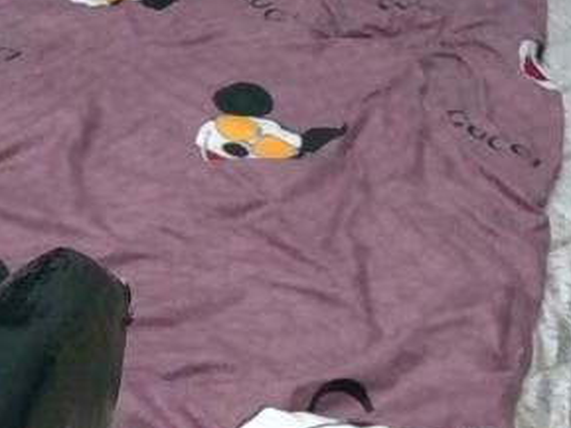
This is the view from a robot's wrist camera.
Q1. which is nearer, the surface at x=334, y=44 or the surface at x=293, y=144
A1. the surface at x=293, y=144

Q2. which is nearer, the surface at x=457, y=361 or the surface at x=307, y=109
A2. the surface at x=457, y=361

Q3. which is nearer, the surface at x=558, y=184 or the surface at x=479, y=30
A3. the surface at x=558, y=184

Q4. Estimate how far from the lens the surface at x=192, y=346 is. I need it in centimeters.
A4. about 49.3 cm

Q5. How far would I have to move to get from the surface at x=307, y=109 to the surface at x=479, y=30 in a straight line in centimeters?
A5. about 25.2 cm

